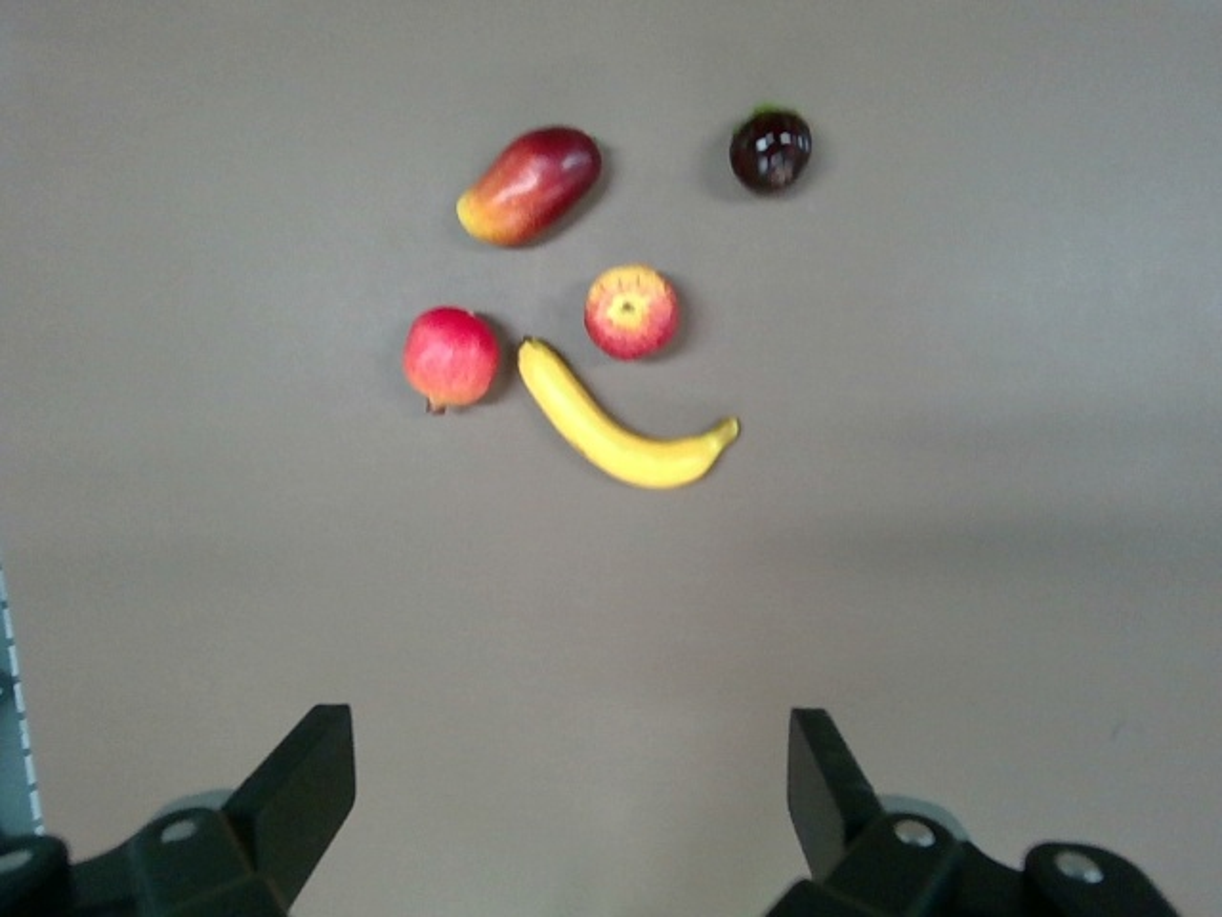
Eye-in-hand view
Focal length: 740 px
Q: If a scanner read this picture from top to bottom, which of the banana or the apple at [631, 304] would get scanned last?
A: the banana
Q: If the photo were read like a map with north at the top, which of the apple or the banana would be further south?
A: the banana
